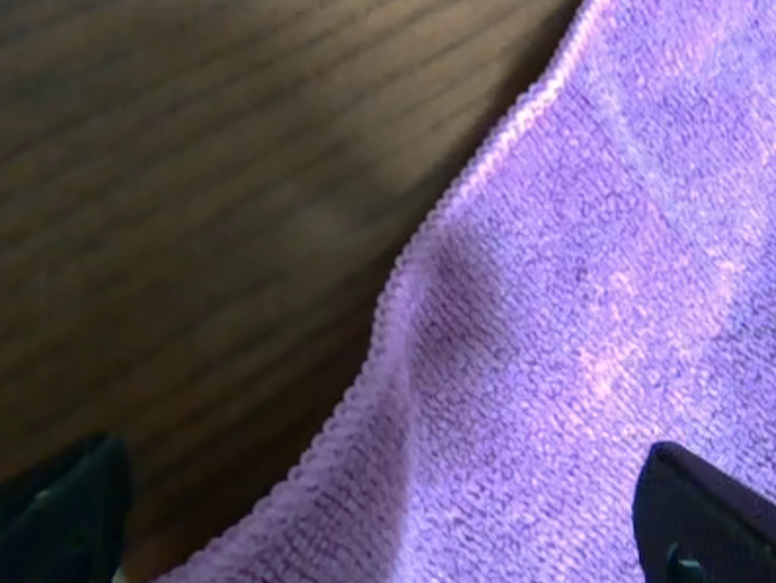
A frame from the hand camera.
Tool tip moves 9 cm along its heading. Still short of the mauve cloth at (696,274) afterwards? no
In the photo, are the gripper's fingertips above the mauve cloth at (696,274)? no
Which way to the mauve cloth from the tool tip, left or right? right
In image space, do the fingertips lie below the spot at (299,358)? yes
